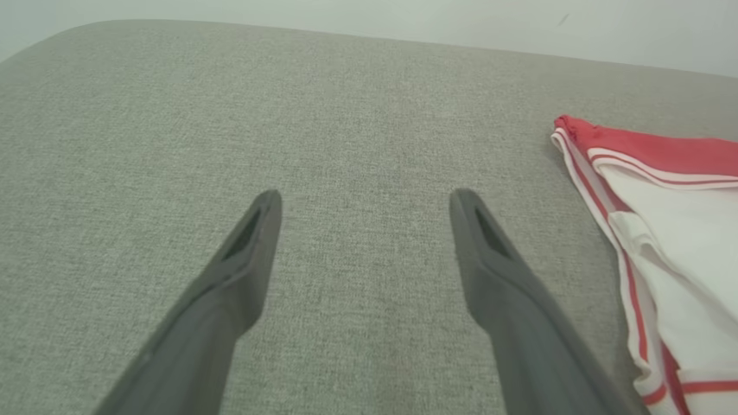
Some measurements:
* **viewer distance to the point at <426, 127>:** 28 cm
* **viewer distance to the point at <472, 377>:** 16 cm
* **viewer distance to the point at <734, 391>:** 15 cm
